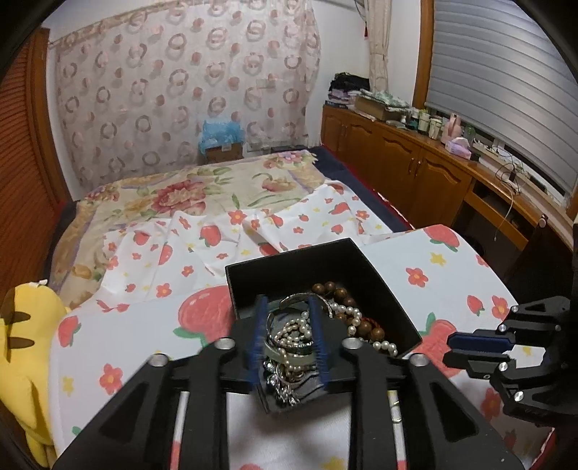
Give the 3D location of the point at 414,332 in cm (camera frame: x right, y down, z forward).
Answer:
(10.1, 6.9, 14.9)

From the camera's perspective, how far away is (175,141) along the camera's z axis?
60.63 inches

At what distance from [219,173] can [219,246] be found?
55.7cm

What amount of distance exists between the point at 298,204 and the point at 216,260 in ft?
1.19

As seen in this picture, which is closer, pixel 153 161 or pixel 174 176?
pixel 174 176

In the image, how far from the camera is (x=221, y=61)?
49.14 inches

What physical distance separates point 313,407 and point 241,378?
13.4 centimetres

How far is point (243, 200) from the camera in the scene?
91.0cm

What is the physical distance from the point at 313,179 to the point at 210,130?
113.6cm

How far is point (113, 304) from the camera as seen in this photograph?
0.42 metres

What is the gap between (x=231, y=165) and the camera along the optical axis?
111.9 centimetres

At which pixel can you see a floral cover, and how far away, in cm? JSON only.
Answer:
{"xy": [202, 188], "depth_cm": 95.5}

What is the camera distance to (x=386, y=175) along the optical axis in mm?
1449

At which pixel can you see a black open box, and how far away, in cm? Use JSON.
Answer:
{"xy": [365, 268], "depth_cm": 20.4}

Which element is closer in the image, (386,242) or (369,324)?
(369,324)

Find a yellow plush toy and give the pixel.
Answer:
[25, 347]

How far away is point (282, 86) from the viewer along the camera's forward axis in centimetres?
155.9

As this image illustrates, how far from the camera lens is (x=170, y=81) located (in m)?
1.19

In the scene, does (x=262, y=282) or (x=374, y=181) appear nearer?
(x=262, y=282)

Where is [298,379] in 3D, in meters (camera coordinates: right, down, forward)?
(0.008, 0.113, 0.164)
